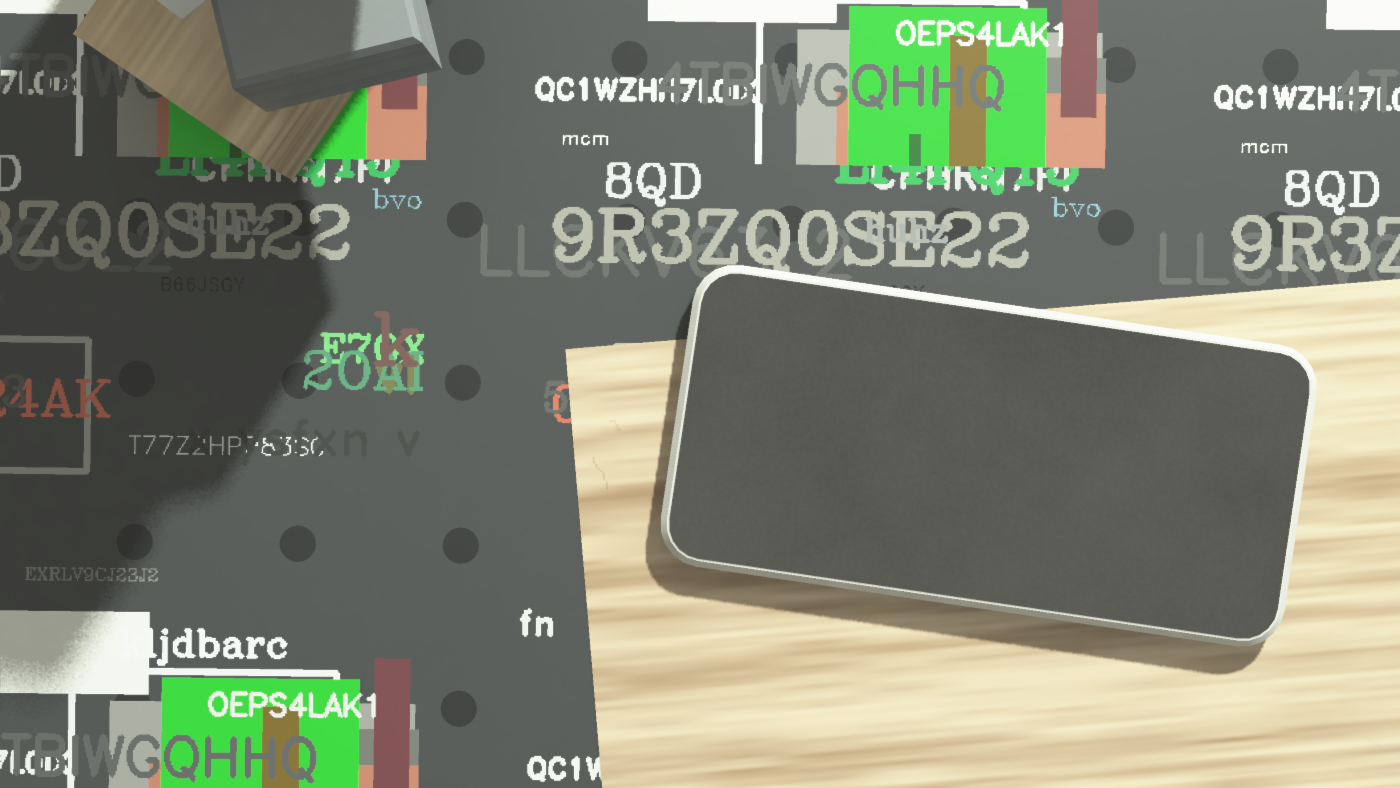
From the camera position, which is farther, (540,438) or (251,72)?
(540,438)

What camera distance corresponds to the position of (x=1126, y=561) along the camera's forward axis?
583 millimetres

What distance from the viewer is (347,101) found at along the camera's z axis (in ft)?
1.939

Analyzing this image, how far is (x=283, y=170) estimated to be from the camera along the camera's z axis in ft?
1.884

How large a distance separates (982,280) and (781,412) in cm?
5.8

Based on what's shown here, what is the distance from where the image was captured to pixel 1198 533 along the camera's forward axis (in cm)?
58.3

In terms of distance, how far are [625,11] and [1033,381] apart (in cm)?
13.0

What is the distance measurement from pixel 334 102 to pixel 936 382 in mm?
154

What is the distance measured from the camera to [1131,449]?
1.912 feet

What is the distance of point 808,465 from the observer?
583mm

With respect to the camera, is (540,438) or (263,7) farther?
(540,438)

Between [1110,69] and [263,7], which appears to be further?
[1110,69]

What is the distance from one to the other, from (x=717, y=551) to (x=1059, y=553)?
0.261 feet

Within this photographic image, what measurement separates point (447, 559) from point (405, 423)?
1.32 inches

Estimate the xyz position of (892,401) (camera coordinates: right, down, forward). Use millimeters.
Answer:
(45, 2, 583)

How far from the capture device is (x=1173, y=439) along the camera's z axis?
1.912ft

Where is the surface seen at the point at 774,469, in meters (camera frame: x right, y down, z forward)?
(0.017, 0.018, 0.583)

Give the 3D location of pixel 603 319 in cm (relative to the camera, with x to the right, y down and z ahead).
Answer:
(-2.3, -1.8, 59.1)

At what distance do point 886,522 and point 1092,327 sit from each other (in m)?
0.066

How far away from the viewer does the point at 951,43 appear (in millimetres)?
592

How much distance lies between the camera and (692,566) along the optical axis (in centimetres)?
59.1
